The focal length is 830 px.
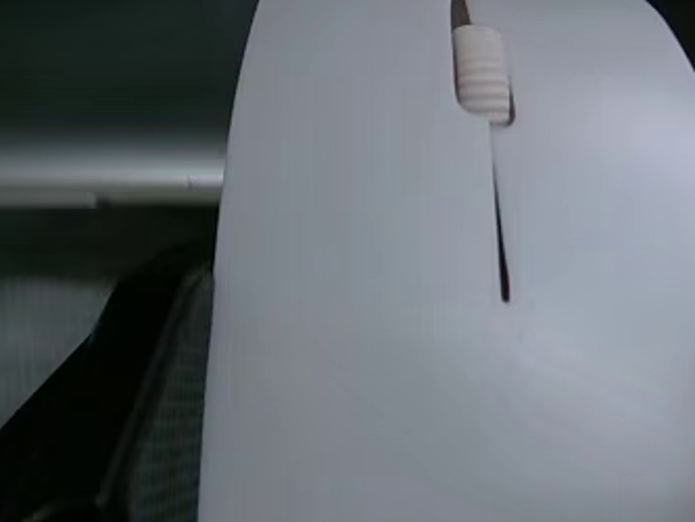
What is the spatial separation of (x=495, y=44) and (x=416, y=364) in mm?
40

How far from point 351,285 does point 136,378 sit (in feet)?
0.069

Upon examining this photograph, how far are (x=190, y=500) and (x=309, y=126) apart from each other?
1.53 inches

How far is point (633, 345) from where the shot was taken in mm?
76

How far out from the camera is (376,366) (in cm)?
7.5

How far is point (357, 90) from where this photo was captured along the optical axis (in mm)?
90

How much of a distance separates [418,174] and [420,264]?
0.40 inches

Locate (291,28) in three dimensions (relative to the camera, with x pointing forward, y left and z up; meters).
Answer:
(0.098, 0.007, 0.028)

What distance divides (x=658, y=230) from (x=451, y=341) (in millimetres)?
24

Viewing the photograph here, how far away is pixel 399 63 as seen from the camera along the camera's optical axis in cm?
9.2

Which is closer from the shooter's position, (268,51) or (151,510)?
(151,510)

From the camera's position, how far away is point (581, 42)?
0.096m

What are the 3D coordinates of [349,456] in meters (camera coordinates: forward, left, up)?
(0.073, 0.000, -0.016)

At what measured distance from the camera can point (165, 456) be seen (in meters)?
0.068

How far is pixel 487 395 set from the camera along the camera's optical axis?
0.074 metres

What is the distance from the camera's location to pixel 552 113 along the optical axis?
0.088 metres

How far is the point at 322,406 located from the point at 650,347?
0.100ft

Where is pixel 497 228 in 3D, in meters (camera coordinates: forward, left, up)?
(0.080, -0.015, 0.003)

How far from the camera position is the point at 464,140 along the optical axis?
0.281ft
